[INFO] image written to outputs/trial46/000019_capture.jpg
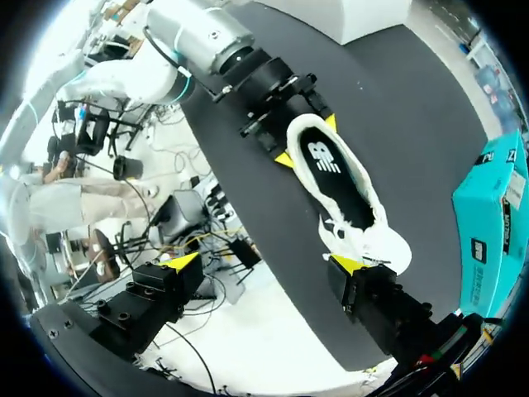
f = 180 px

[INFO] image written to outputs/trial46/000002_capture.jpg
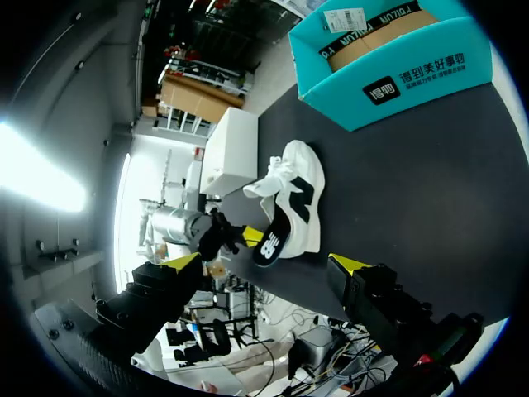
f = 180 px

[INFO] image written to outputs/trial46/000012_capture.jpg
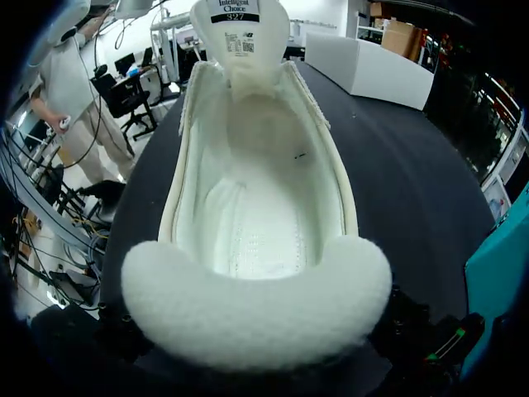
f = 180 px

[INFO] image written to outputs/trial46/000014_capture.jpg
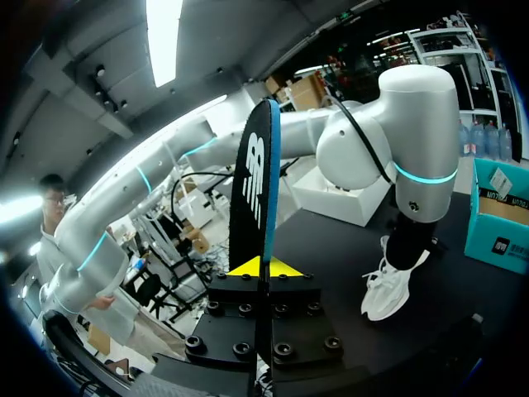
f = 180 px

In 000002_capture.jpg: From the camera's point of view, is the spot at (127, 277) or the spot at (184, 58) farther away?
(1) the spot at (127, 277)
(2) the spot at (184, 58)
2

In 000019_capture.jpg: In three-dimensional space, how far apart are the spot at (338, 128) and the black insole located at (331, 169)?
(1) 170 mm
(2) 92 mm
2

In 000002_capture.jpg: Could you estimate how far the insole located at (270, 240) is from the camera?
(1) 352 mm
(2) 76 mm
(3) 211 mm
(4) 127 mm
1

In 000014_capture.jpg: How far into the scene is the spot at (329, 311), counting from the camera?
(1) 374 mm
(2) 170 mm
1

